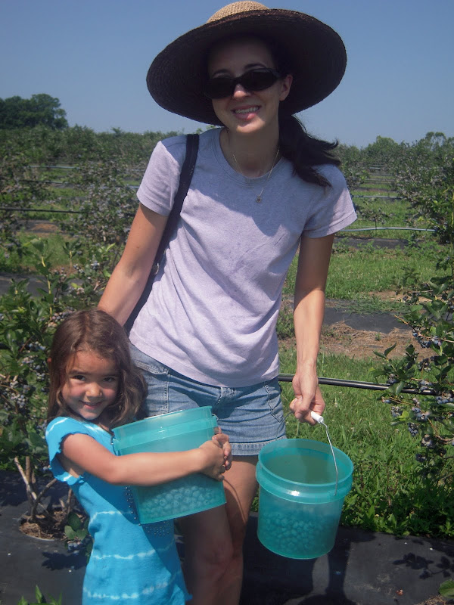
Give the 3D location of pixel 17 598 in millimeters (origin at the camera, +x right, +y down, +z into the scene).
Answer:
(-707, 1002, 2041)

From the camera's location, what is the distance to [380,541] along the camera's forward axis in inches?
93.5

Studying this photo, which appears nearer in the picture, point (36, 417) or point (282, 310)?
point (36, 417)

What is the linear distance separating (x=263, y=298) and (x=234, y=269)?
12cm

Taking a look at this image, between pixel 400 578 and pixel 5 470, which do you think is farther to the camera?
pixel 5 470

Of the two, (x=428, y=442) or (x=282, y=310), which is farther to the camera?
(x=282, y=310)

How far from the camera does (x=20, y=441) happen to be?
2129mm

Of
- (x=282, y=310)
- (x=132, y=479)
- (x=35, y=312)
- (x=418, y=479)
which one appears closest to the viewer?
(x=132, y=479)

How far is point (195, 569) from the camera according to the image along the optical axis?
164 cm

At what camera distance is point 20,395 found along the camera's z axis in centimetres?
219

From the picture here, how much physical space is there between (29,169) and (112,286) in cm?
1068

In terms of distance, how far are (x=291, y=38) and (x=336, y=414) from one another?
234cm

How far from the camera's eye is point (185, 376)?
5.17ft

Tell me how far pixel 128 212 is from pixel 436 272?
3.24 metres

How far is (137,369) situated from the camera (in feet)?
5.27

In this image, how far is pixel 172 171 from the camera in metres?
1.58

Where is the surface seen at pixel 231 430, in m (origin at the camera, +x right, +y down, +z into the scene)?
(0.01, 0.35, 1.64)

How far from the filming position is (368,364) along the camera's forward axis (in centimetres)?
436

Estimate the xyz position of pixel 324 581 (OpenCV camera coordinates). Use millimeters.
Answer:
(349, 995, 2148)

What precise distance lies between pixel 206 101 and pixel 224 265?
58 centimetres

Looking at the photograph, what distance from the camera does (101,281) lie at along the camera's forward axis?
2514 mm

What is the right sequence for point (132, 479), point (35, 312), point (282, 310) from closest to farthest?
point (132, 479) → point (35, 312) → point (282, 310)

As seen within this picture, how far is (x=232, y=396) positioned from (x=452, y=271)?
128cm
